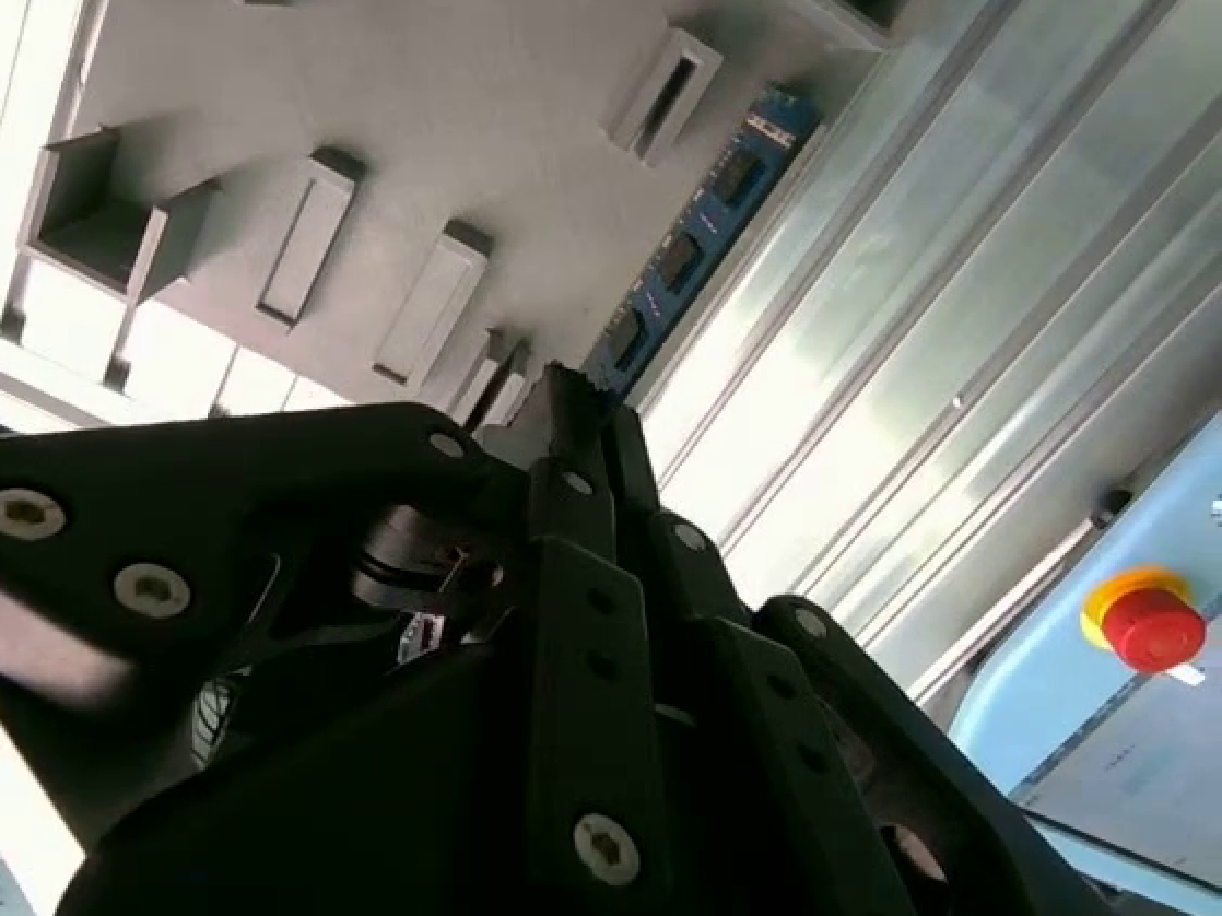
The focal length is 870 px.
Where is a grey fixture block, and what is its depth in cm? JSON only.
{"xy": [670, 90], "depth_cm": 24.4}
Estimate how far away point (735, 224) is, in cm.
14.7
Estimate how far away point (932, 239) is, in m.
0.287
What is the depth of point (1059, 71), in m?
0.261
